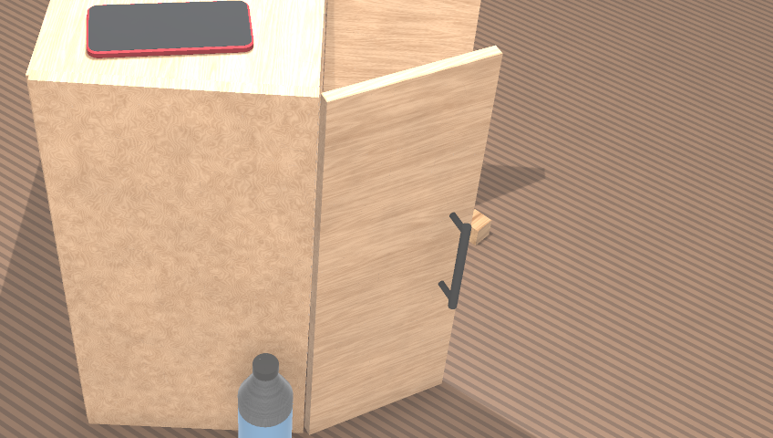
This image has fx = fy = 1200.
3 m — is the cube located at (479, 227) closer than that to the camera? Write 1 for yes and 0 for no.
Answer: 1
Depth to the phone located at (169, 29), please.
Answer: About 1.17 m.
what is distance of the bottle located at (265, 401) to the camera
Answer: The depth is 1.38 m.
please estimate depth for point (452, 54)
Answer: Around 1.60 m.
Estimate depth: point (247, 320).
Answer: 1.37 m.
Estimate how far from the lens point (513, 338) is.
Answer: I'd estimate 1.67 m.
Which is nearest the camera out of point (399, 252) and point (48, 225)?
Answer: Should be point (399, 252).
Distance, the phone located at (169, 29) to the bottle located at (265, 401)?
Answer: Estimated: 0.45 m.
